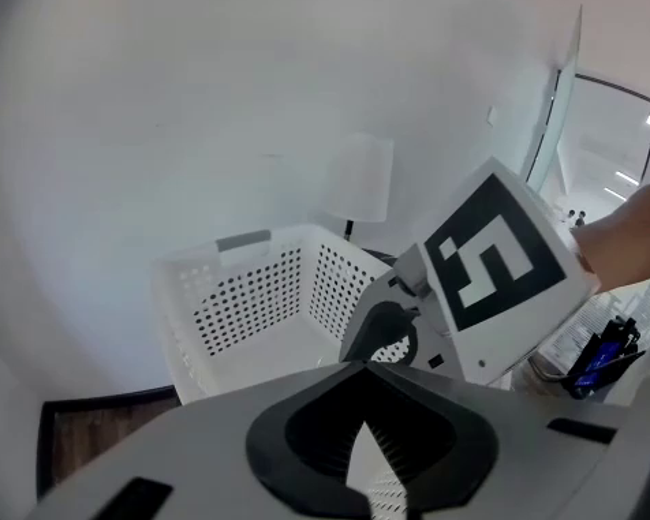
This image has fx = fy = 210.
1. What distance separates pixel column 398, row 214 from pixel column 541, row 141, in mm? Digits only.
1518
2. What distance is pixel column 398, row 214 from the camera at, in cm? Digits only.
81.8
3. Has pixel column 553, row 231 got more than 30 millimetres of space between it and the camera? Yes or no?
yes
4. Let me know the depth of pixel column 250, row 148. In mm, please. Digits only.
492
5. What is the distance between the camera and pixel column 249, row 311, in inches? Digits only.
13.8
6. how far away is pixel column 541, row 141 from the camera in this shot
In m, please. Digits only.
0.918
